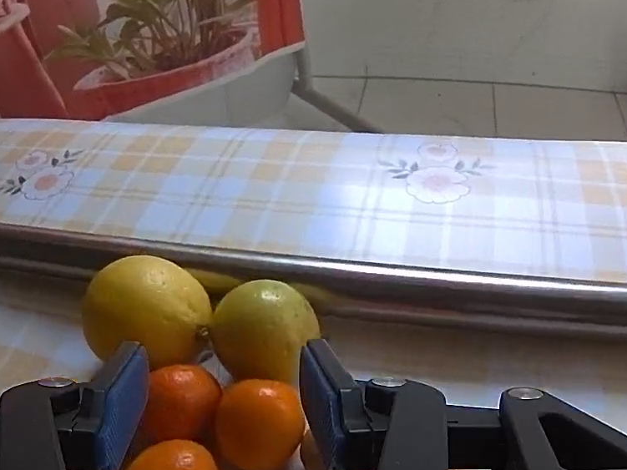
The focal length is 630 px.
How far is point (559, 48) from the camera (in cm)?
118.0
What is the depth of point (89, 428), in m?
0.092
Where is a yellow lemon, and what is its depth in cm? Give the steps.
Pixel: (147, 300)
Endpoints: (83, 299), (210, 323)
Size in the image = sqrt((210 - 83)^2 + (323 - 299)^2) = 129 px
True size: about 5.7 cm
Distance from the camera = focal length * true size / size in the image = 630 * 5.7 / 129 = 27.8 cm
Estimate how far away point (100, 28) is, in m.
0.984
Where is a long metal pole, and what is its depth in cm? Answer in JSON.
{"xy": [346, 289], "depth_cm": 27.6}
